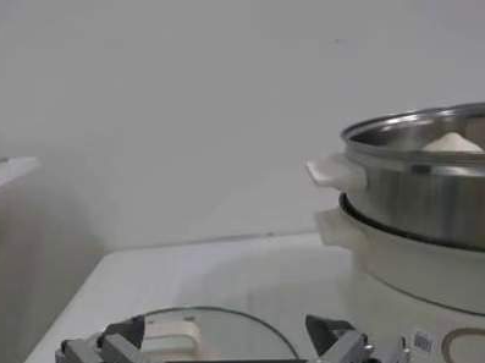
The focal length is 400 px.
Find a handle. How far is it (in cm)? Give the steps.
Position in the image: (339, 174)
Opposite edges: (309, 172), (365, 172)
Size in the image = 365 - 309 = 56 px
Physical size ≈ 5.4 cm
Depth = focal length * physical size / size in the image = 400 * 5.4 / 56 = 38.6 cm
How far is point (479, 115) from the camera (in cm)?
47.5
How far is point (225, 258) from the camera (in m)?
0.692
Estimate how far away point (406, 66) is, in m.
0.638
